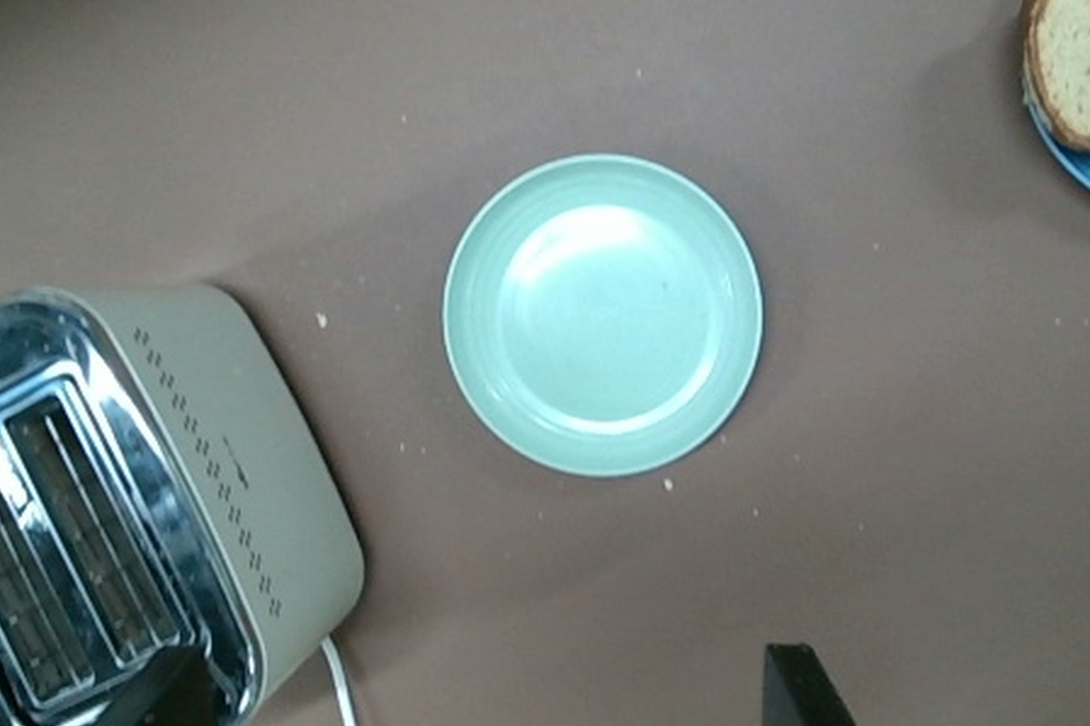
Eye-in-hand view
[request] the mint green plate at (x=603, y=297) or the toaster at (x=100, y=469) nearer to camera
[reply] the toaster
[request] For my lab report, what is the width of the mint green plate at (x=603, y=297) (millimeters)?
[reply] roughly 197 millimeters
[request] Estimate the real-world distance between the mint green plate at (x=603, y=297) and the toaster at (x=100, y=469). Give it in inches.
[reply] roughly 11.9 inches
